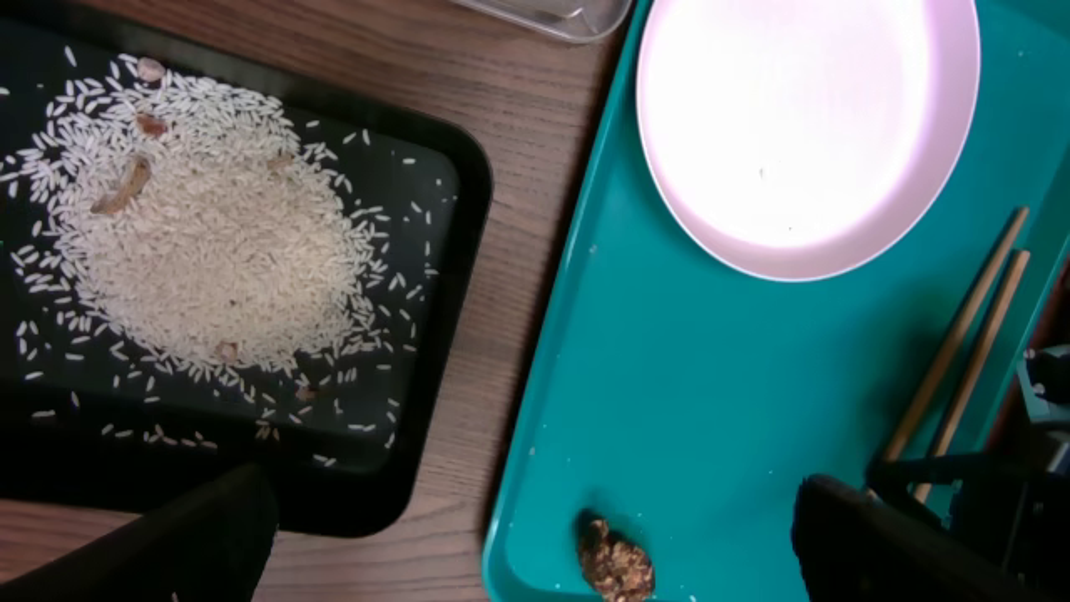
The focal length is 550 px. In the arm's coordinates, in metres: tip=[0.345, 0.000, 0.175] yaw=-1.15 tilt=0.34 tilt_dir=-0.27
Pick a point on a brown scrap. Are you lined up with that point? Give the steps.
Brown scrap: at (112, 203)
Spot straight below the gripper: (460, 312)
Error right in the picture ≈ -0.142 m
Error up in the picture ≈ 0.045 m
Picture right, in the arm's axes = (cos(yaw), sin(yaw)) = (cos(-1.15), sin(-1.15)) = (0.408, -0.913)
Picture up, in the arm's axes = (-sin(yaw), cos(yaw)) = (0.913, 0.408)
Move = error right × picture right + error up × picture up = -0.142 × (0.408, -0.913) + 0.045 × (0.913, 0.408) = (-0.017, 0.148) m
New position = tip + move = (0.345, 0.000) + (-0.017, 0.148) = (0.328, 0.148) m
Distance to move = √((-0.017)² + 0.148²) = 0.149 m
Lined up (within 0.02 m)? 0.149 ≥ 0.02, so no
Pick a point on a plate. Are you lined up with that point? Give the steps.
Plate: at (808, 97)
Spot straight below the gripper: (460, 312)
Error right in the picture ≈ 0.183 m
Error up in the picture ≈ 0.102 m
Picture right, in the arm's axes = (cos(yaw), sin(yaw)) = (cos(-1.15), sin(-1.15)) = (0.408, -0.913)
Picture up, in the arm's axes = (-sin(yaw), cos(yaw)) = (0.913, 0.408)
Move = error right × picture right + error up × picture up = 0.183 × (0.408, -0.913) + 0.102 × (0.913, 0.408) = (0.168, -0.125) m
New position = tip + move = (0.345, 0.000) + (0.168, -0.125) = (0.513, -0.125) m
Distance to move = √(0.168² + (-0.125)²) = 0.209 m
Lined up (within 0.02 m)? 0.209 ≥ 0.02, so no
